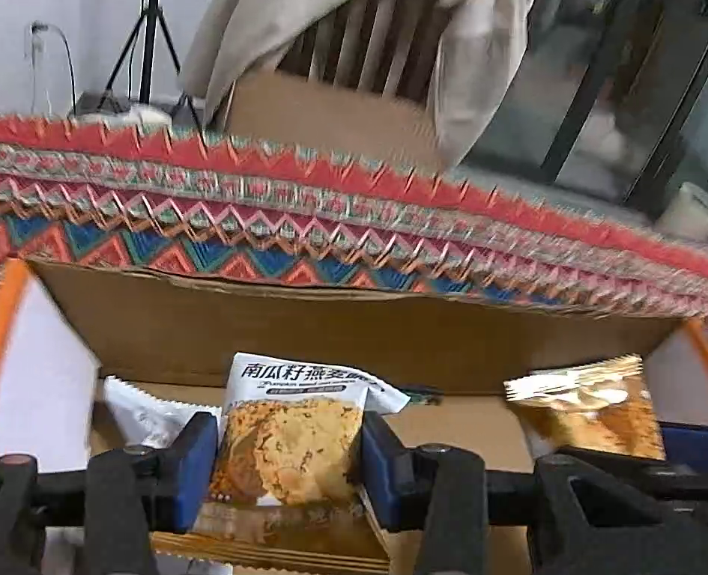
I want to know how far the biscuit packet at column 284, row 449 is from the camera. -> The biscuit packet at column 284, row 449 has a depth from the camera of 12.9 cm.
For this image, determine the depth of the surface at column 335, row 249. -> The photo places the surface at column 335, row 249 at a depth of 33.0 cm.
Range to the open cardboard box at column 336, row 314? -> By my estimate, the open cardboard box at column 336, row 314 is 21.7 cm from the camera.
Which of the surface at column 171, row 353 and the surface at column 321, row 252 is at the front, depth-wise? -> Checking the surface at column 171, row 353 against the surface at column 321, row 252, the one with less depth is the surface at column 171, row 353.
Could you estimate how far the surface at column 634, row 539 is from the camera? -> By my estimate, the surface at column 634, row 539 is 6.6 cm from the camera.
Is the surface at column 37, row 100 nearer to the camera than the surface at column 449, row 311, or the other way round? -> Comparing the surface at column 449, row 311 with the surface at column 37, row 100, the nearer to the camera is the surface at column 449, row 311.
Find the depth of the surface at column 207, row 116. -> The depth at the surface at column 207, row 116 is 98.6 cm.
